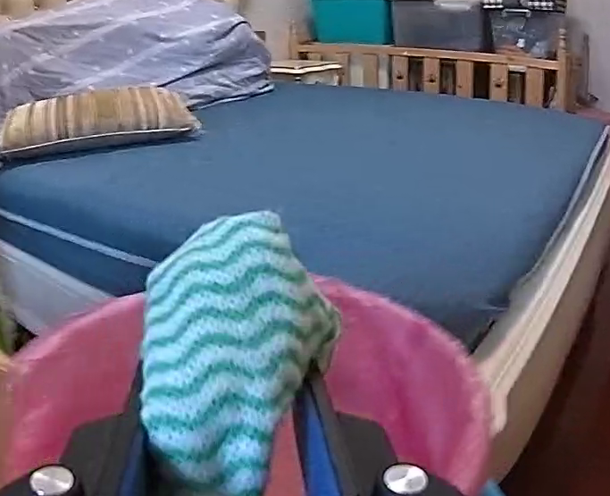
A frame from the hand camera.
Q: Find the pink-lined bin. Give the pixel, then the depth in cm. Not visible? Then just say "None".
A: [408, 415], 29.3 cm
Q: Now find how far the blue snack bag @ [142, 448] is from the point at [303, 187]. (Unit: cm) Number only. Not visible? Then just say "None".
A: None
